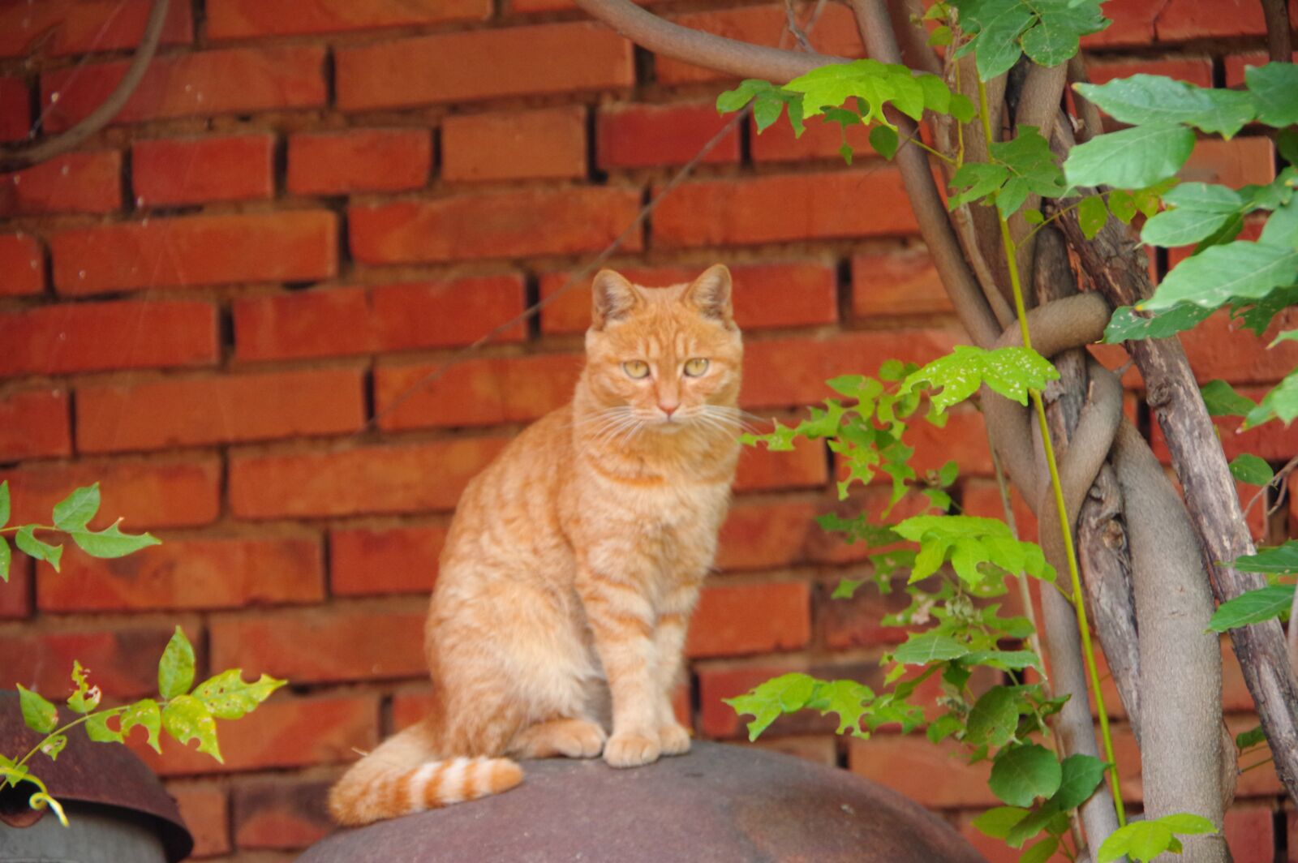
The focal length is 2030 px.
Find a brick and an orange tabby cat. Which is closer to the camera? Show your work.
Brick: at (750, 295), depth ~ 177.6 cm
Orange tabby cat: at (575, 564), depth ~ 150.7 cm
Comparison: 150.7 < 177.6
Answer: orange tabby cat
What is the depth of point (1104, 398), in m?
1.192
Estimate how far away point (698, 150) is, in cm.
178.0
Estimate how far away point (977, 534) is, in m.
1.134
